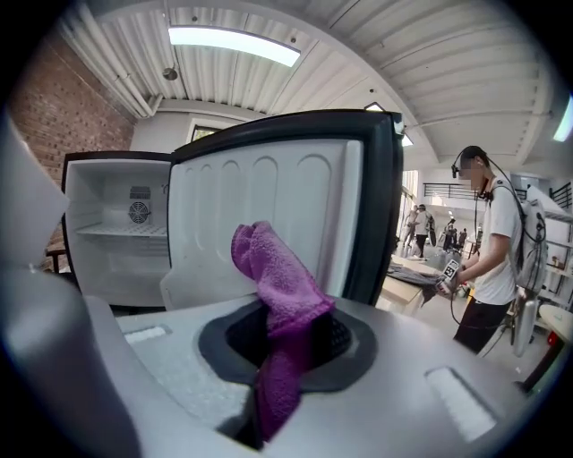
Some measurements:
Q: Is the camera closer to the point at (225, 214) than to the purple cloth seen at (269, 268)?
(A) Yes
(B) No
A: (B)
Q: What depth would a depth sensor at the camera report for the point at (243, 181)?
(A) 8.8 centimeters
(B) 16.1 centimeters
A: (B)
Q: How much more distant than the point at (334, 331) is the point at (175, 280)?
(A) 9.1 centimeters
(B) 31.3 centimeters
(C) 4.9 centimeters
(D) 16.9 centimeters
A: (D)
